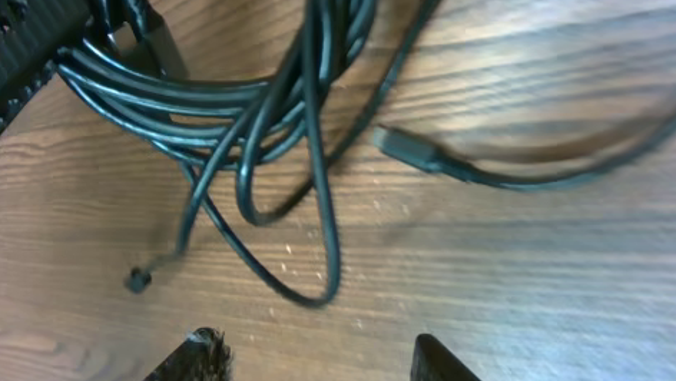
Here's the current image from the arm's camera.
Input: Need the closer of the spot at [175, 29] and the spot at [72, 119] to the camera.
Output: The spot at [175, 29].
Input: Determine whether the spot at [310, 315] or the spot at [417, 242] is closer to the camera.
Output: The spot at [417, 242].
Input: Between the spot at [411, 199] and the spot at [307, 261], which is nearer the lens?
Output: The spot at [411, 199].
Input: Give an estimate of the distance between the spot at [279, 56] and the spot at [417, 242].
Output: 9.9 centimetres.
